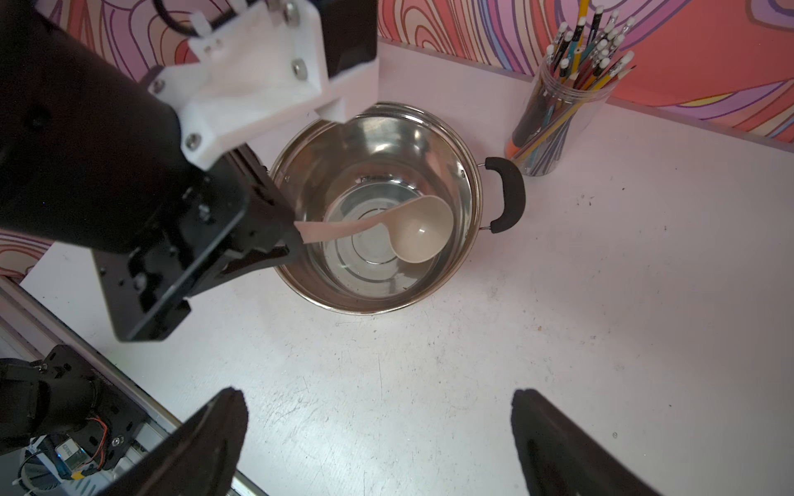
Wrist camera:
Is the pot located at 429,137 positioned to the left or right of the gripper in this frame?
Looks like right.

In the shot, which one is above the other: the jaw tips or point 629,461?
The jaw tips appear above point 629,461 in the shot.

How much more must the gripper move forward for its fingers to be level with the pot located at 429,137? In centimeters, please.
Roughly 32.6 centimeters.

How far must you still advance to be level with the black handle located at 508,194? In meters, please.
Approximately 0.236 meters.

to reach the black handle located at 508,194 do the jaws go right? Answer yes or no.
Yes.

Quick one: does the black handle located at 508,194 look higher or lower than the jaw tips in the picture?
In the picture, the black handle located at 508,194 appears higher than the jaw tips.

